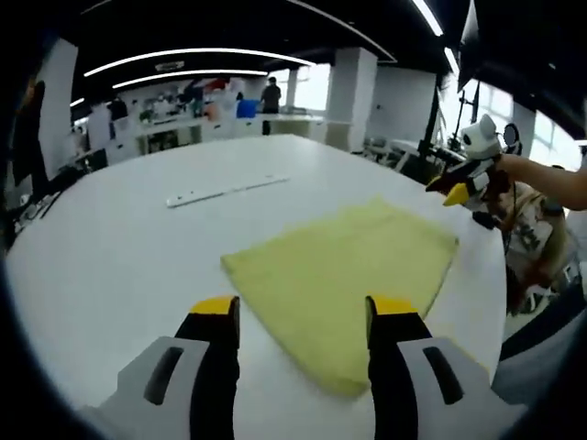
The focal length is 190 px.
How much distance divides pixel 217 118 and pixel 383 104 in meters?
3.813

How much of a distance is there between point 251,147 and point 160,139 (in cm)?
412.1

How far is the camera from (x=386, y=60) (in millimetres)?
3145

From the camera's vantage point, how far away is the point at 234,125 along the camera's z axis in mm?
2011

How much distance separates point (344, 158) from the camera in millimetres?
735

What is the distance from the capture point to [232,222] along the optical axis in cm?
30.8

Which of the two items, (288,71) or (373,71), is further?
(288,71)

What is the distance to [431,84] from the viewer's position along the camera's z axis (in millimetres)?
2804

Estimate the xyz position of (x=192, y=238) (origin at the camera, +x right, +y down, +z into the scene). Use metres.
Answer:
(-0.166, 0.034, 0.261)

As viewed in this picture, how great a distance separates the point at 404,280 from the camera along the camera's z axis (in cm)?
22.8

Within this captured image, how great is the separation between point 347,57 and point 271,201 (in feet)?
14.317

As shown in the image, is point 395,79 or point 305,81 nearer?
point 395,79

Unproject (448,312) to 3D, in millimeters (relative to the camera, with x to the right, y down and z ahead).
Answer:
(194, 126, 178)

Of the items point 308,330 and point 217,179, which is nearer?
point 308,330

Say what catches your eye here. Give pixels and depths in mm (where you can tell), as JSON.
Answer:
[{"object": "folded cloth", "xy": [343, 275], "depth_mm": 232}, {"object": "tabletop", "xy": [119, 248]}, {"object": "thin strip", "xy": [227, 191], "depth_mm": 397}]

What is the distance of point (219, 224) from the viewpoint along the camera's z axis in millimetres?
301

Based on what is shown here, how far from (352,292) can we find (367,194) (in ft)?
0.992

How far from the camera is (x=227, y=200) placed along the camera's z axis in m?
0.369
